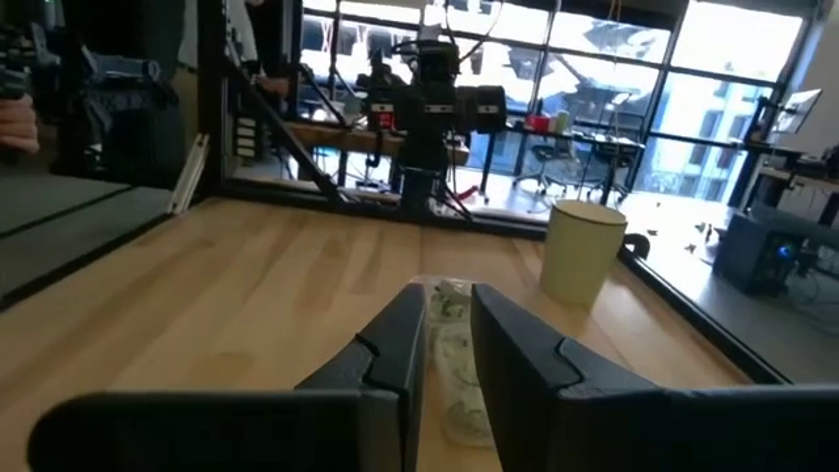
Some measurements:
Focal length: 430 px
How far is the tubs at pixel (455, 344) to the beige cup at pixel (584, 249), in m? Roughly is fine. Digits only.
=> 0.26
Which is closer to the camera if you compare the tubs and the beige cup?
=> tubs
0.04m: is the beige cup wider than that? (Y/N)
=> Y
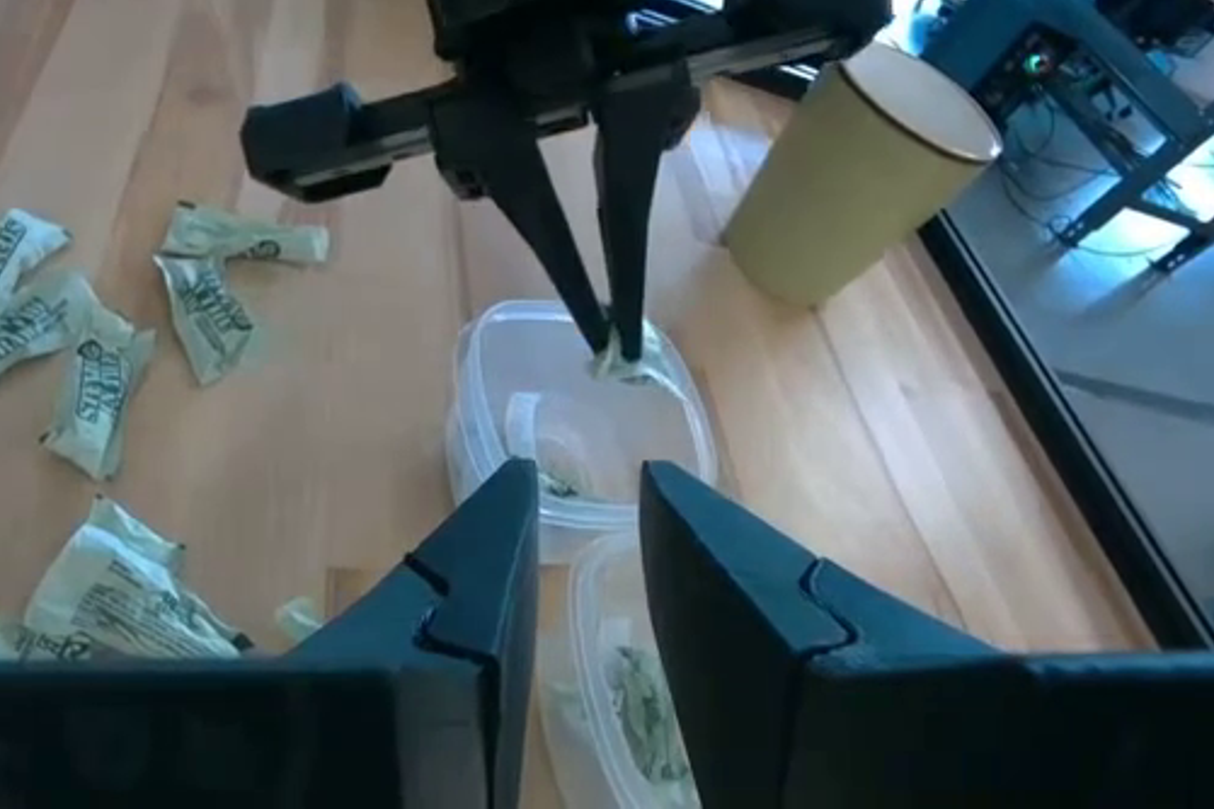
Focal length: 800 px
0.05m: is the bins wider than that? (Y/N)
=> Y
